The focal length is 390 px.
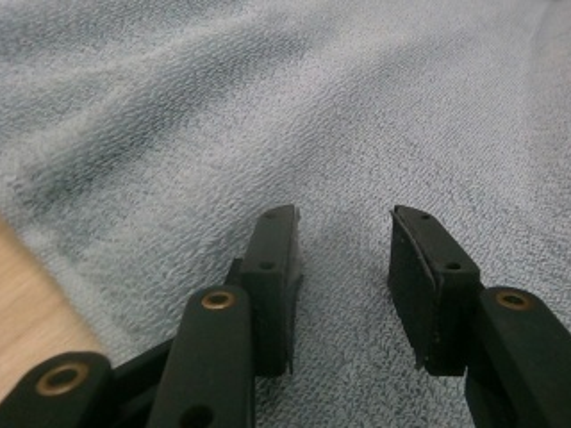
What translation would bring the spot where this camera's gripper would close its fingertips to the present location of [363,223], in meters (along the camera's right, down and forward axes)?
(0.011, -0.004, 0.022)

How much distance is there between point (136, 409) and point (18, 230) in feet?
0.19

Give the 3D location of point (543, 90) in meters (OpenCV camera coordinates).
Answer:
(0.138, -0.067, 0.199)

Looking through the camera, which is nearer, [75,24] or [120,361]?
[120,361]

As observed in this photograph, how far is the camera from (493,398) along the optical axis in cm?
6.4

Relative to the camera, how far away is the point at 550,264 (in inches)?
5.43

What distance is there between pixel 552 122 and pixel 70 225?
8.27 inches

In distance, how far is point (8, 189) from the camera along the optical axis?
0.10m

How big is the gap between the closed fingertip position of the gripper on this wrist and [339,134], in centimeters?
6.5

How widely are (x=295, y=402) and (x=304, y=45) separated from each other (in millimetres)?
156

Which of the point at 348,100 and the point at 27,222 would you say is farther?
the point at 348,100

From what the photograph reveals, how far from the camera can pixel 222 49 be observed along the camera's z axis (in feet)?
0.55

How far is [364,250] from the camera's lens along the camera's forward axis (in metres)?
0.12

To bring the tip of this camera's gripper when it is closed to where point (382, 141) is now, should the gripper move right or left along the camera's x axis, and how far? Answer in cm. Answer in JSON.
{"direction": "right", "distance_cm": 2.6}

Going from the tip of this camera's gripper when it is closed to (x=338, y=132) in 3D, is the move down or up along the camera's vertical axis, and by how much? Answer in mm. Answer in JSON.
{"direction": "up", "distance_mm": 42}

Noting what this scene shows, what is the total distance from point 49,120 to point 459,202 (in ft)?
0.48

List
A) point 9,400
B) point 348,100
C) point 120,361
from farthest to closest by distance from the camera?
point 348,100
point 120,361
point 9,400

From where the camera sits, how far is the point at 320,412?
8.9 cm

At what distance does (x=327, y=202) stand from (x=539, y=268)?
8.2 cm

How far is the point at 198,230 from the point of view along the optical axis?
0.353 ft

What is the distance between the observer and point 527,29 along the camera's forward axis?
0.23 m

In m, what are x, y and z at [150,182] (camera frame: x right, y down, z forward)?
(-0.040, -0.009, 0.117)

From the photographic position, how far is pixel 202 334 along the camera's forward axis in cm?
6.3

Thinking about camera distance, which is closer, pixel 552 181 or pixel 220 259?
pixel 220 259

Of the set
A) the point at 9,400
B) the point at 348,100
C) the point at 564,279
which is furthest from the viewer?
the point at 348,100

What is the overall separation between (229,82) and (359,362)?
0.399 feet

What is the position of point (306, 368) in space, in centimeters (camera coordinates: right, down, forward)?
(0.5, 3.8, 9.4)
